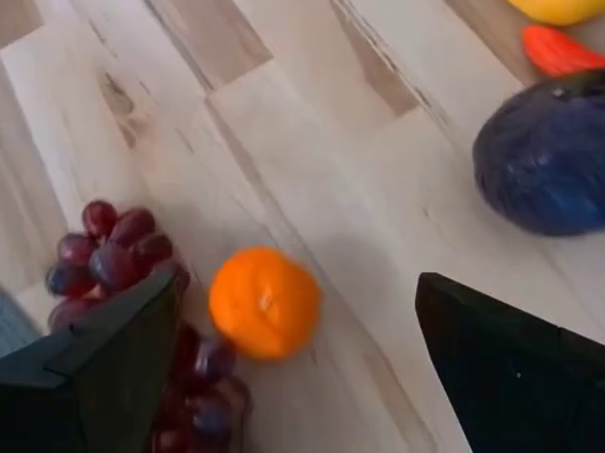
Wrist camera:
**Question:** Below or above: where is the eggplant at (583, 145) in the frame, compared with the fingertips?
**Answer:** above

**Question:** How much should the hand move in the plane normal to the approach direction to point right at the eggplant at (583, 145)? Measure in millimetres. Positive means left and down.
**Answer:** [-88, -31]

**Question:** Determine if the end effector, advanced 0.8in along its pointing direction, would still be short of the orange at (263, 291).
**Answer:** yep

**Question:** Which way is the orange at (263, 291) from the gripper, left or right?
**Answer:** left

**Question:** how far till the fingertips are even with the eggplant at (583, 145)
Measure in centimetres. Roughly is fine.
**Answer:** 4

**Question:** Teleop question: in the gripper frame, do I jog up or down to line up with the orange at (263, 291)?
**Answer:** down

